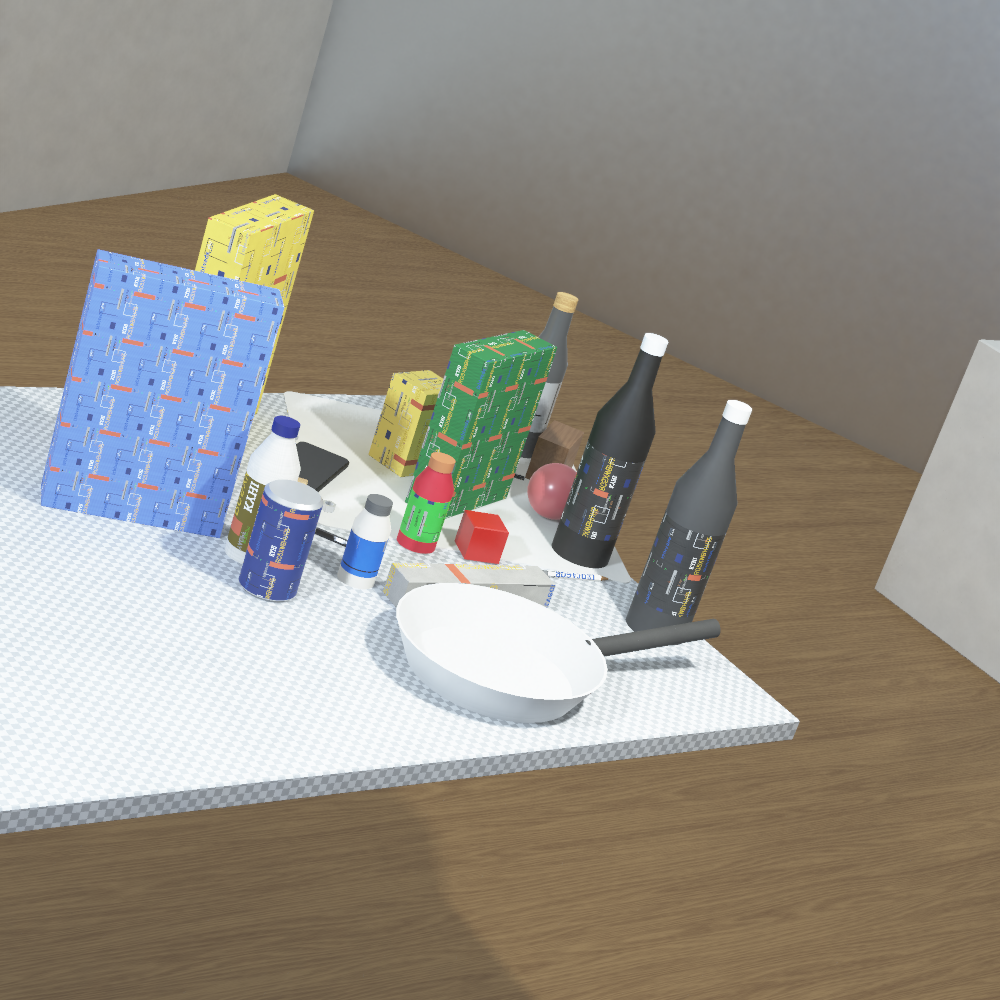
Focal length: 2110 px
how far away is the bottle at x=691, y=531 from the camera in this shot
Options: 8 feet | 5 feet | 3 feet
Answer: 8 feet
Report the depth value at the cube at x=481, y=537.
Options: 8 feet | 5 feet
Answer: 8 feet
In terms of depth, which comes first from the camera: the spot at x=18, y=636 or the pencil at x=575, y=576?
Options: the spot at x=18, y=636 | the pencil at x=575, y=576
Answer: the spot at x=18, y=636
Between the box at x=486, y=414 and the spot at x=198, y=227, which is further from where the shot was taken?
Options: the spot at x=198, y=227 | the box at x=486, y=414
Answer: the spot at x=198, y=227
how far is it the box at x=486, y=414 to the bottle at x=691, y=531
A rough figure will do.
Answer: 1 foot
Would the spot at x=543, y=552 be farther from the viewpoint than the spot at x=692, y=234?
Options: Yes | No
Answer: No
How far apart, point to point, are the spot at x=198, y=227 and the pencil at x=575, y=576?
Options: 8 feet | 5 feet | 4 feet | 12 feet
Answer: 12 feet
